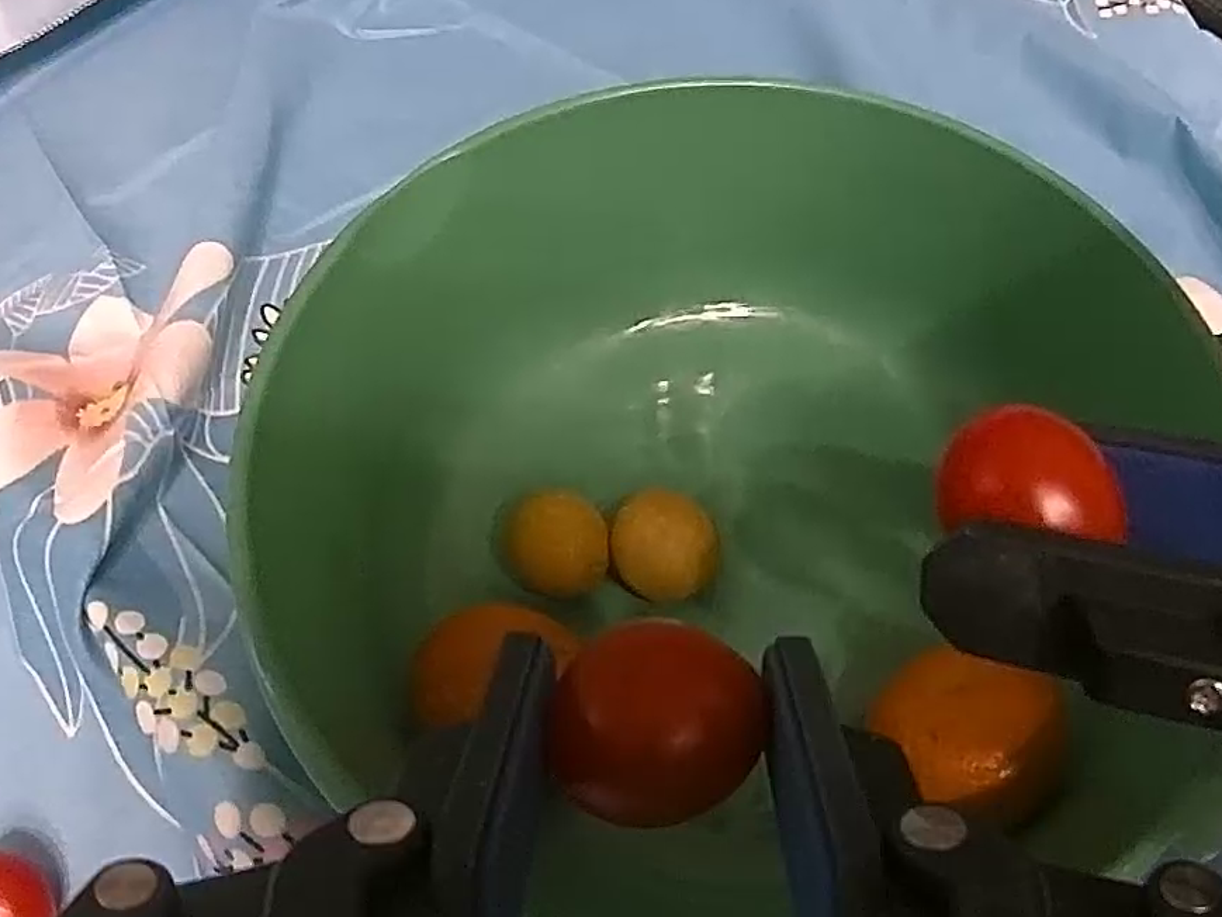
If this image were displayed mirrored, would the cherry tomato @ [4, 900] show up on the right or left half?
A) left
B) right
B) right

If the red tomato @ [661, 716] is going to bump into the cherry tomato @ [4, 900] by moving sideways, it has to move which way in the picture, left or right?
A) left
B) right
A) left

